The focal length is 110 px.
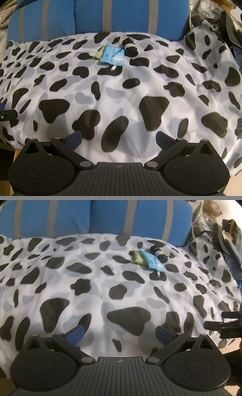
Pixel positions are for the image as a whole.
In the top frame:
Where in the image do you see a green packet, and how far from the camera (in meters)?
[99,53], 0.380 meters

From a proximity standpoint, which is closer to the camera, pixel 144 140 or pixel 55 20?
pixel 144 140

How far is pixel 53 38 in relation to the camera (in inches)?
19.96

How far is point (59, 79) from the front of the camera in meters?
0.333

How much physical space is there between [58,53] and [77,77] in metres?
0.217

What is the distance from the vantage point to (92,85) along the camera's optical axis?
0.311m

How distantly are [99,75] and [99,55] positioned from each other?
0.328ft

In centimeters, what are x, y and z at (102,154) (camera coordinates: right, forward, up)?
(-3.6, 22.6, -10.6)

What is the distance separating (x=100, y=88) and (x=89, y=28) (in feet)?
1.347

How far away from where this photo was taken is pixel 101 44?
45.6 cm

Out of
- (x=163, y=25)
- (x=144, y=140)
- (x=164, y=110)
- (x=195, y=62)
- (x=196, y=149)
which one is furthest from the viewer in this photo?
(x=163, y=25)

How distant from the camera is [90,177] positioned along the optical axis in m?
0.043

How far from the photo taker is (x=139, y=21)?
42.3 centimetres

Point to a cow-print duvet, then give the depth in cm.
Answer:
(136, 84), 28.8 cm

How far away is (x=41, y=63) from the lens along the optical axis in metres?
0.382

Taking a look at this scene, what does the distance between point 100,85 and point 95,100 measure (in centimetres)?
5.2

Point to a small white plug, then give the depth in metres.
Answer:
[112, 68], 0.348 metres

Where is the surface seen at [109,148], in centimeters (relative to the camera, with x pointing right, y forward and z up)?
(-2.2, 22.8, -9.2)

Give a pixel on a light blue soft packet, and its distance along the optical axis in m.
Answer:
[113,55], 0.354 m

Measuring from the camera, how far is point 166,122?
23.6cm

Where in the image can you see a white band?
[129,45]
